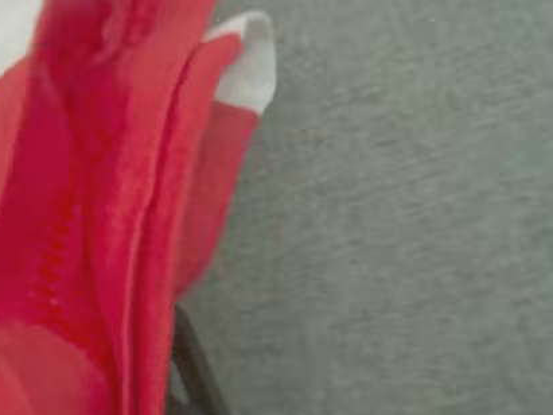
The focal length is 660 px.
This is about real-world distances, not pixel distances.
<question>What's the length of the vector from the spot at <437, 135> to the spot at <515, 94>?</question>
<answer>1.6 cm or so.</answer>
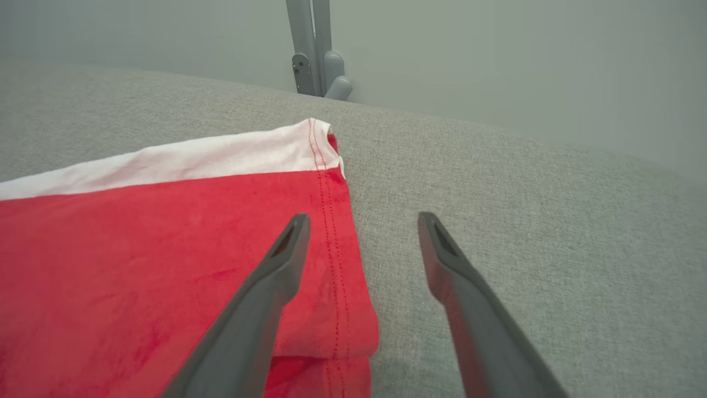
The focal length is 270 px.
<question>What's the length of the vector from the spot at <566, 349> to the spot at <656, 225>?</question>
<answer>11.9 cm or so.</answer>
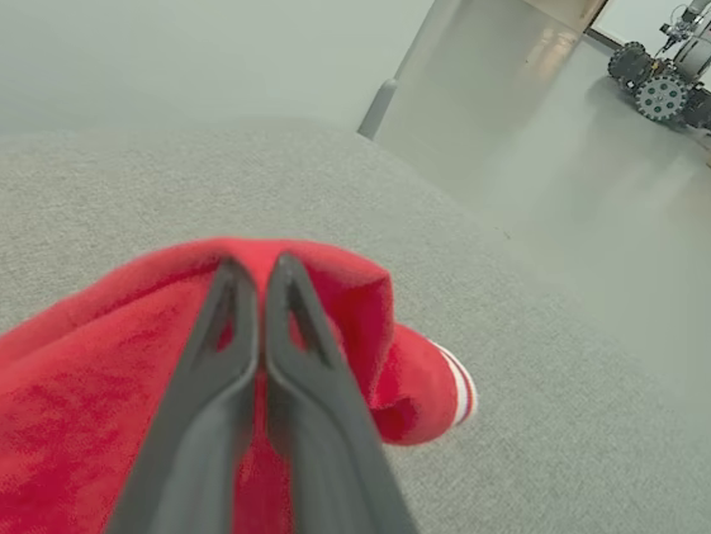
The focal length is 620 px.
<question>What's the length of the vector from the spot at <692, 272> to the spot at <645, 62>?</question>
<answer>148.4 cm or so.</answer>
